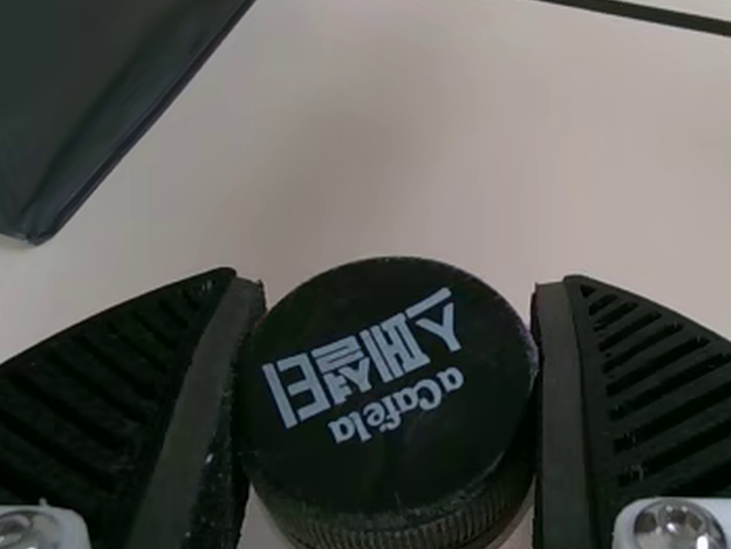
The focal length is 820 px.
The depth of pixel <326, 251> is 39.6 centimetres.
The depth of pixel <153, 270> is 39.8 centimetres.
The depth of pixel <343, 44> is 49.2 centimetres.
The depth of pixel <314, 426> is 10.5 centimetres.
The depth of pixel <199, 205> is 42.1 centimetres.
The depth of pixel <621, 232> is 38.7 centimetres.
